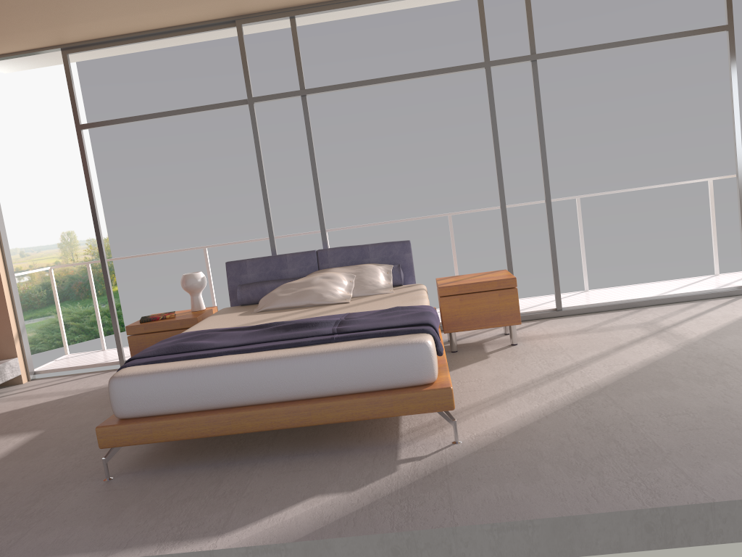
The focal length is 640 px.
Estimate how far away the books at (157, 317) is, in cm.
560.3
